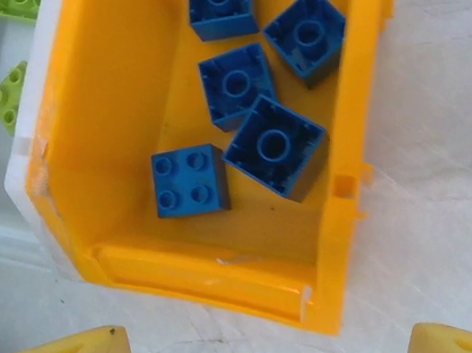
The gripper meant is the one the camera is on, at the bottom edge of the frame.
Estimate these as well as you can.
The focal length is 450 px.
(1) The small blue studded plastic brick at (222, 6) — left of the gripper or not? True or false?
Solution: true
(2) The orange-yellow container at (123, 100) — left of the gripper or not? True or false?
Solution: true
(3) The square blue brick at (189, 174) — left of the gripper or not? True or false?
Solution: true
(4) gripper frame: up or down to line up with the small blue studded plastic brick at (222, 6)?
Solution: up
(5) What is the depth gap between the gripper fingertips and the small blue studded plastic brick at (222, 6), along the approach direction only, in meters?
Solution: 0.16 m
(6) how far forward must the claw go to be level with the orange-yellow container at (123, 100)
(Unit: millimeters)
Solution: 130 mm
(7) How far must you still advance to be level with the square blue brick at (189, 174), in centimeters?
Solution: 12 cm
